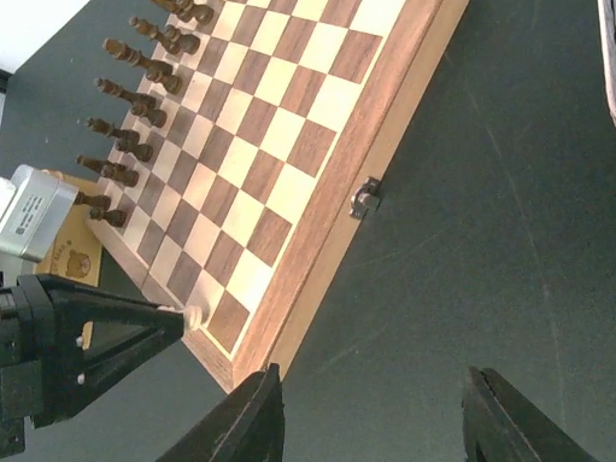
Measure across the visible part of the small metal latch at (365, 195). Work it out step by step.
Real size ≈ 2.0 cm
Endpoints: (365, 181), (365, 214)
Size in pixels = 214 − 181 = 33 px
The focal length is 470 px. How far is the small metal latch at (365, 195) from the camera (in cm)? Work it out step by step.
Distance = focal length × real size / size in pixels = 470 × 2.0 / 33 = 28.5 cm
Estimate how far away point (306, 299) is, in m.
0.282
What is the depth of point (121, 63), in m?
0.532
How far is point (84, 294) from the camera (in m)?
0.258
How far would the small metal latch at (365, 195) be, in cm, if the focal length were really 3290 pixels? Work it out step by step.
Distance = focal length × real size / size in pixels = 3290 × 2.0 / 33 = 199.4 cm
